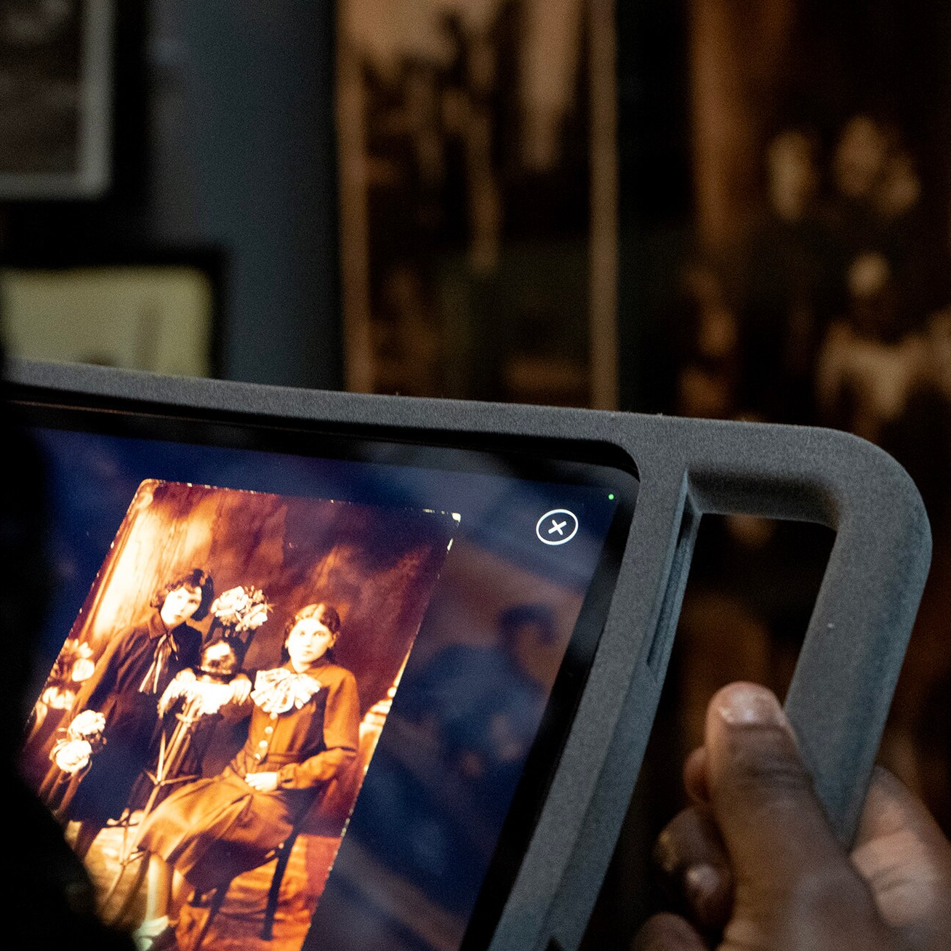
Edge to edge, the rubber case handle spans 5.9 centimeters.
